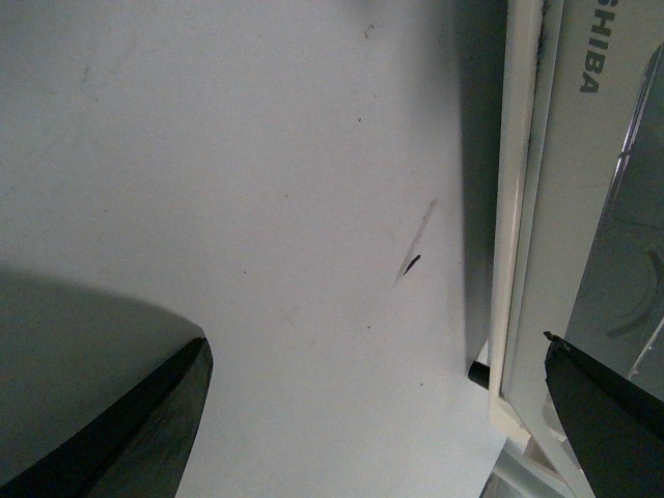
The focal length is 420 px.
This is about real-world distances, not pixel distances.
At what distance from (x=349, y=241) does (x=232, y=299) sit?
0.047m

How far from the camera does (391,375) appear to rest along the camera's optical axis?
0.205m

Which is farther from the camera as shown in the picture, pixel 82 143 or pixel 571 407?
pixel 571 407

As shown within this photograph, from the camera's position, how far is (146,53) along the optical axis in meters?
0.071

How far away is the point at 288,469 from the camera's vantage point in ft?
0.501

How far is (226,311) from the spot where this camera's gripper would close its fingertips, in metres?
0.036

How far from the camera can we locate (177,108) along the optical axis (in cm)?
7.8

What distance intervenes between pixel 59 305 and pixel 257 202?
46 mm

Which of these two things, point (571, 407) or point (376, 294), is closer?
point (571, 407)

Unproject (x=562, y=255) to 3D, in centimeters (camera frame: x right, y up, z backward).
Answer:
(9.5, 0.0, -16.9)

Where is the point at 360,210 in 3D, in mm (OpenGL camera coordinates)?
(9, 15, -136)

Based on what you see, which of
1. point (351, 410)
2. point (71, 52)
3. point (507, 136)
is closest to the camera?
point (71, 52)

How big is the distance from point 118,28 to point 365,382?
0.156 meters

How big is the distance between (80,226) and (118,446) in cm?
3.7

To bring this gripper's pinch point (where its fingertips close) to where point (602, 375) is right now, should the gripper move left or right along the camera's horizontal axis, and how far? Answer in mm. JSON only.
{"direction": "right", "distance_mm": 46}

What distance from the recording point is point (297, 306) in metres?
0.126

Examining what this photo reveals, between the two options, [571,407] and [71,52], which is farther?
[571,407]

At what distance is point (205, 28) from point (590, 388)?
103 millimetres

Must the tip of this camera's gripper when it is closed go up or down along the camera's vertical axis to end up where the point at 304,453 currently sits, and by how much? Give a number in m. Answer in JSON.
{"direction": "down", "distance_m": 0.055}

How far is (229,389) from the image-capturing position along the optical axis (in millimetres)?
113

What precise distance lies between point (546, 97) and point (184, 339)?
0.432 ft

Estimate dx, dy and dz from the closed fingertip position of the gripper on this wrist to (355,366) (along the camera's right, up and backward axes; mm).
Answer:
(1, -24, -67)

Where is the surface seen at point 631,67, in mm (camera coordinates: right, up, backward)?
(81, 51, -112)

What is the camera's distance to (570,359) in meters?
0.090

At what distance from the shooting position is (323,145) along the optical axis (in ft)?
0.368

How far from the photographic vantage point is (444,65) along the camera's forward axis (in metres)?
0.152

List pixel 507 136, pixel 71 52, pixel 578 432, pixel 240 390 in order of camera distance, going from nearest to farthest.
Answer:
1. pixel 71 52
2. pixel 578 432
3. pixel 240 390
4. pixel 507 136
